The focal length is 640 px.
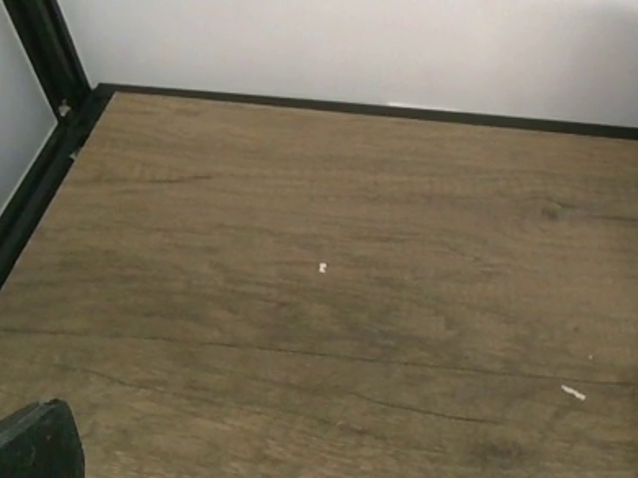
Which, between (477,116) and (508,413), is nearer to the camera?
(508,413)

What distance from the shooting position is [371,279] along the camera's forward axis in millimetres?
443

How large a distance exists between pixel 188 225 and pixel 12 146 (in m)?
0.196

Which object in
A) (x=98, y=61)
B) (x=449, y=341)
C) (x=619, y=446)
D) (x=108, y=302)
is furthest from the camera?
(x=98, y=61)

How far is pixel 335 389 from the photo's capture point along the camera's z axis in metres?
0.396

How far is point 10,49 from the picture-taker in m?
0.542

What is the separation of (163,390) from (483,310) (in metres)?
0.210

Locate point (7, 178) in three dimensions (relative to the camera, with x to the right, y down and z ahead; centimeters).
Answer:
(-26.3, -5.2, 56.0)

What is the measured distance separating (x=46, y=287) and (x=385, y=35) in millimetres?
322

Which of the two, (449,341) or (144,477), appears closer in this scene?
(144,477)

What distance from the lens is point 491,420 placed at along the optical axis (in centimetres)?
37.8

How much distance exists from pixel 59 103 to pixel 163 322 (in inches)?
11.47

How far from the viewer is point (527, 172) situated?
0.500 m

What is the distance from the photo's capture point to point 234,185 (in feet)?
1.654

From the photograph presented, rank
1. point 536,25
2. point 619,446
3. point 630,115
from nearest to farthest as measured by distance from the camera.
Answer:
point 619,446
point 536,25
point 630,115

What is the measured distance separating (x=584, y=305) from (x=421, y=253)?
11.7 centimetres

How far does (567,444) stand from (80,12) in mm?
509

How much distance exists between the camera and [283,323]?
425 millimetres

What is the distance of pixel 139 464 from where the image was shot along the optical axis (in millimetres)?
375

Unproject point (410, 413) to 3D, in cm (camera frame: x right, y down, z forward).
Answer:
(5.5, 10.4, 38.3)

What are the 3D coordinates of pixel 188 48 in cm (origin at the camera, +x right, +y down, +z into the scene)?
(-11.4, -16.9, 56.7)

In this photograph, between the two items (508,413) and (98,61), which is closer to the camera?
(508,413)

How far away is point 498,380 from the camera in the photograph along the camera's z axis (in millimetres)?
393
